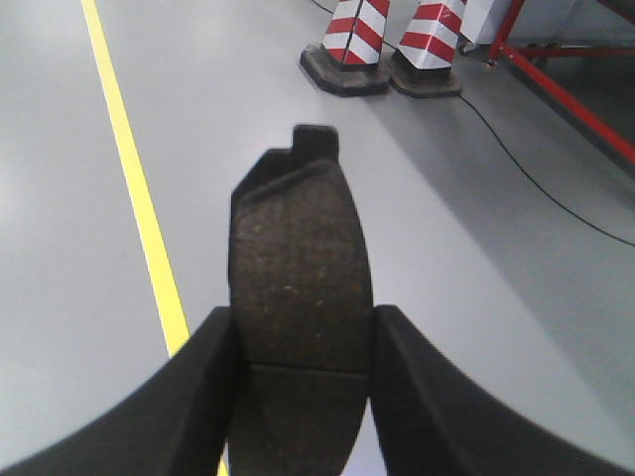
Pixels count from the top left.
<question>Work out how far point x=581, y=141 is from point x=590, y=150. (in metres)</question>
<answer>0.069 m</answer>
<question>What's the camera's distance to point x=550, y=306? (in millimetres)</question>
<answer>1544 mm</answer>
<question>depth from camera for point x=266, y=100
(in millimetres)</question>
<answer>2037 mm</answer>
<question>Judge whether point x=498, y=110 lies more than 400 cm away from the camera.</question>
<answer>no</answer>
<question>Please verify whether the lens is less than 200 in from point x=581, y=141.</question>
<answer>yes</answer>
